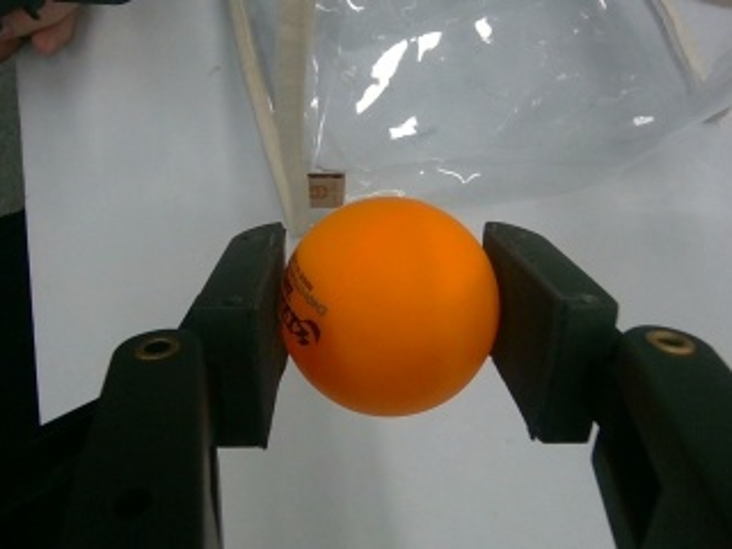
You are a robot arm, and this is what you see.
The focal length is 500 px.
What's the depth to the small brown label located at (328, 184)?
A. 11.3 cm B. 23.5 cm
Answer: B
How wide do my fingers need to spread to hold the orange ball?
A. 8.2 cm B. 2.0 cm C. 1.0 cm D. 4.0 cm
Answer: D
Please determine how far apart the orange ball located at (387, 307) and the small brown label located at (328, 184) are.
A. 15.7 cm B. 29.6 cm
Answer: A
